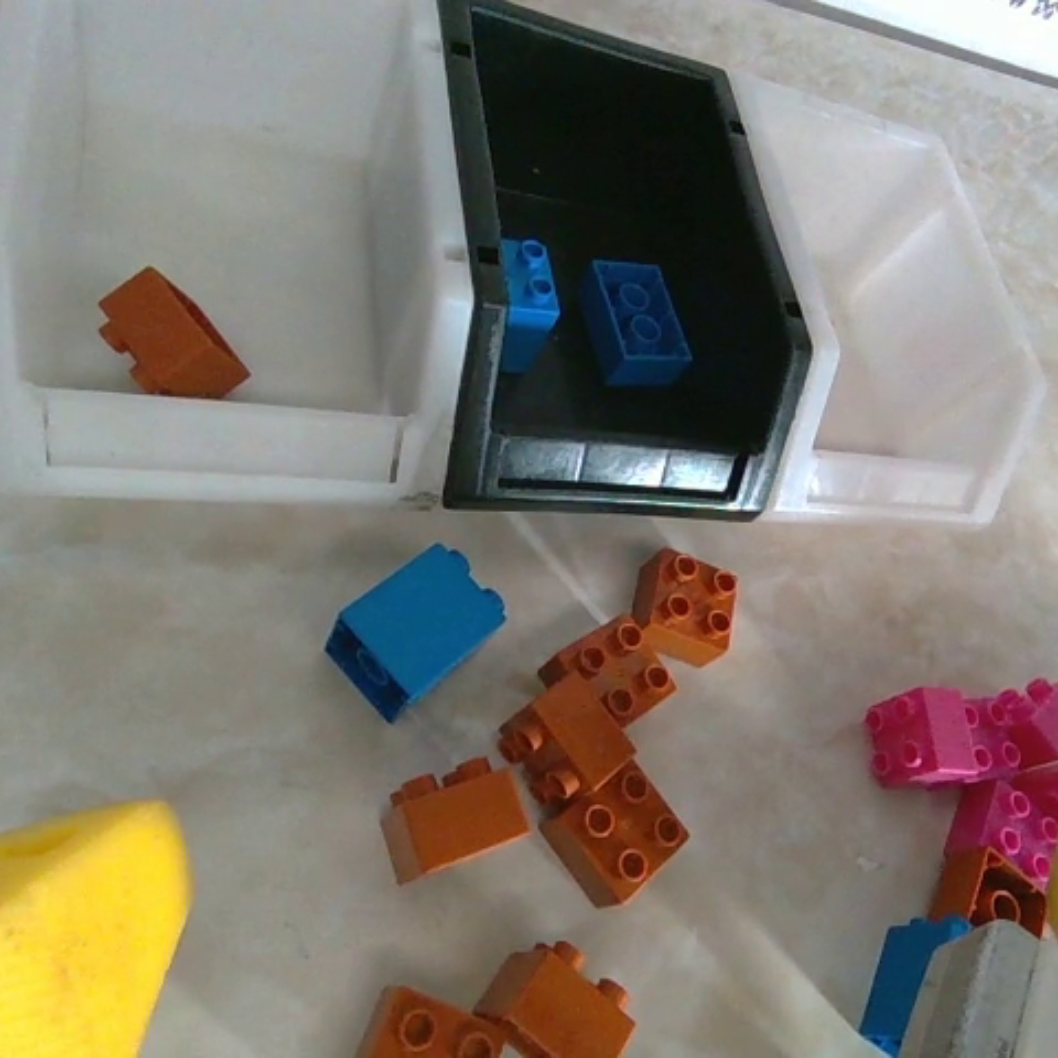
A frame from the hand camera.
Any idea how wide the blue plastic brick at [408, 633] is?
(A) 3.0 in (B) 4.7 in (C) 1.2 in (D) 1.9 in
(C)
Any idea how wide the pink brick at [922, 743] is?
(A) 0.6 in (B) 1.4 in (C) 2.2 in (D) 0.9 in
(B)
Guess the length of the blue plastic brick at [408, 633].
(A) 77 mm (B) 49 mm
(B)
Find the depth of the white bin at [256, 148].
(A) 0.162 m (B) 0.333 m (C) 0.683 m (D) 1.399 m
(B)
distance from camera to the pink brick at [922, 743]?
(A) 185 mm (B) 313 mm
(B)
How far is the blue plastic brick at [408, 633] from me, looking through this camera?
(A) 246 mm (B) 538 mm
(A)
